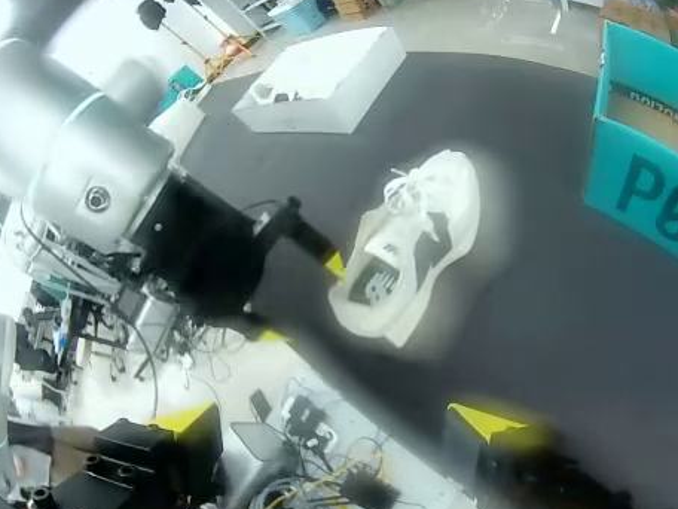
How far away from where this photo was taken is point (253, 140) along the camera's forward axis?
0.825m

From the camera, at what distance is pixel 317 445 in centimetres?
98.6

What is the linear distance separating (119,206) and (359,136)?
1.695 feet

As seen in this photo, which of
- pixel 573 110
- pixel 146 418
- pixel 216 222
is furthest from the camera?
pixel 146 418

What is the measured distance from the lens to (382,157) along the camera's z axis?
541 millimetres

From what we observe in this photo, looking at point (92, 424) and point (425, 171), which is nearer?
point (425, 171)

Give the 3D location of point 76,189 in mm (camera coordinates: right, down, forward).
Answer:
(-155, -45, 136)

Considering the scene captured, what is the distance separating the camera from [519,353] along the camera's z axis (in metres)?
0.308

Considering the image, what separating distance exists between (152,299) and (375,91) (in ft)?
5.902

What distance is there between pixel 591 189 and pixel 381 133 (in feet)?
1.263

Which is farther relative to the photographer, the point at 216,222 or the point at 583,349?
the point at 583,349

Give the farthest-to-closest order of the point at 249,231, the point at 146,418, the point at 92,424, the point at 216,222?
the point at 92,424
the point at 146,418
the point at 249,231
the point at 216,222

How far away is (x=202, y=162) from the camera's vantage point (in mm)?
971

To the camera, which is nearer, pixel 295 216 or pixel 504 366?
pixel 295 216

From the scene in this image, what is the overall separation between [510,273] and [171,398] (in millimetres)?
2146

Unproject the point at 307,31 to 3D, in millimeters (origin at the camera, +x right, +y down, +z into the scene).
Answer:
(-383, -2828, 3222)

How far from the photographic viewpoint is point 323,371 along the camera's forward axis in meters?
0.430

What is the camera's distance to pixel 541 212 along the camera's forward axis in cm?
35.8

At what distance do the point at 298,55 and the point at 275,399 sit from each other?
1375mm

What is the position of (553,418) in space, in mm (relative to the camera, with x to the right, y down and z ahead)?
(243, 173, 253)

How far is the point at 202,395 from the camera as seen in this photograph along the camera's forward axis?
5.217 ft

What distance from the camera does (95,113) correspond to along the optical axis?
0.136 meters

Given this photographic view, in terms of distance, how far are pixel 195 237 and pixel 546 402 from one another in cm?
38.2
